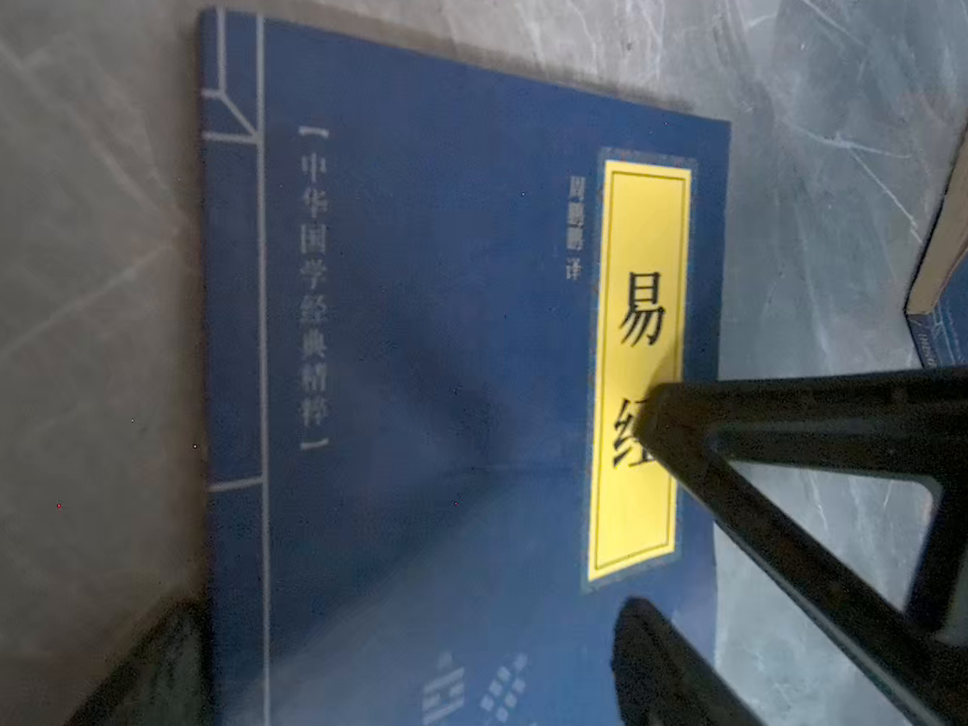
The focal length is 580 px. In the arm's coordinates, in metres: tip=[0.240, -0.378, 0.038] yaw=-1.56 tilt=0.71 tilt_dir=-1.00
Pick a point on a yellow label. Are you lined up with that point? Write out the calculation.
Yellow label: at (638, 297)
Going straight down, the gripper lands at: (371, 603)
Gap right in the image ≈ 0.073 m
Gap up in the image ≈ 0.046 m
Image right, in the arm's axes = (cos(yaw), sin(yaw)) = (cos(-1.56), sin(-1.56)) = (0.011, -1.000)
Image up, in the arm's axes = (-sin(yaw), cos(yaw)) = (1.000, 0.011)
Move = gap right × image right + gap up × image up = 0.073 × (0.011, -1.000) + 0.046 × (1.000, 0.011) = (0.047, -0.072) m
Target = tip + move = (0.240, -0.378) + (0.047, -0.072) = (0.287, -0.450) m
Distance to move = √(0.047² + (-0.072)²) = 0.086 m
Lined up (within 0.02 m)? 0.086 ≥ 0.02, so no
